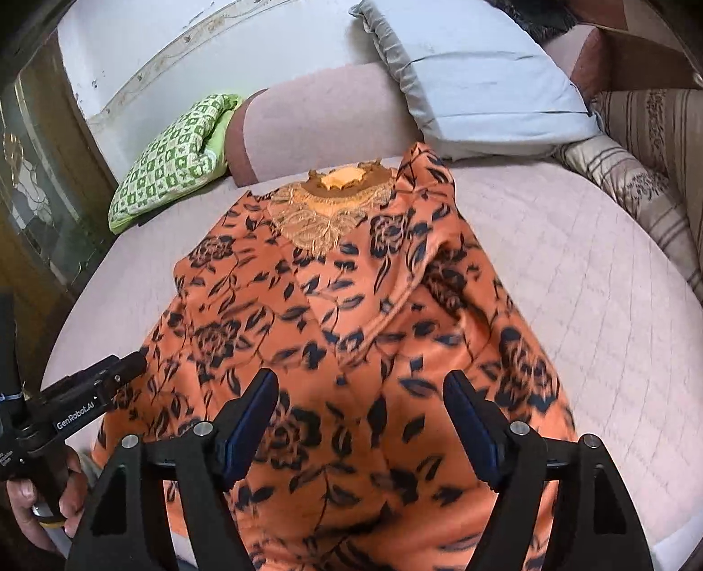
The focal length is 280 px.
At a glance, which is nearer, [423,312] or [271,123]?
[423,312]

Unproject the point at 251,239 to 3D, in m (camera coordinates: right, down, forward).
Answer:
(-0.142, -0.067, 0.374)

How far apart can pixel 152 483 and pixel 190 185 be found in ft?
2.335

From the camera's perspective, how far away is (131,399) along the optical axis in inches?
9.23

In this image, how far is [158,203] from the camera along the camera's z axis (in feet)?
1.994

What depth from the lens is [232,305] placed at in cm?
28.7

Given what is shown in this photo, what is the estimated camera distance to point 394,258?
0.835 ft

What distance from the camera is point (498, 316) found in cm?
19.1

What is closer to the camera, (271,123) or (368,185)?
(368,185)

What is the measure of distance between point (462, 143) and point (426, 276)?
0.859ft

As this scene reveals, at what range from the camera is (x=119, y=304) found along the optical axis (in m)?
0.401

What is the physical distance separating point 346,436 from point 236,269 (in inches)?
9.81

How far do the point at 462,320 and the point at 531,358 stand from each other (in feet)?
0.217

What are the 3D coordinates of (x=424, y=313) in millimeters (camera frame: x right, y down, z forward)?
(65, 25, 240)

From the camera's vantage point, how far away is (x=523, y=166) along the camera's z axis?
38.7cm

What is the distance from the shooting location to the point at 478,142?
1.181 feet

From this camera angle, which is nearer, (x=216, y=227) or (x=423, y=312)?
(x=423, y=312)

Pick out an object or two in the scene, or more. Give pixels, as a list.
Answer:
- glazed wooden cabinet (33, 179)
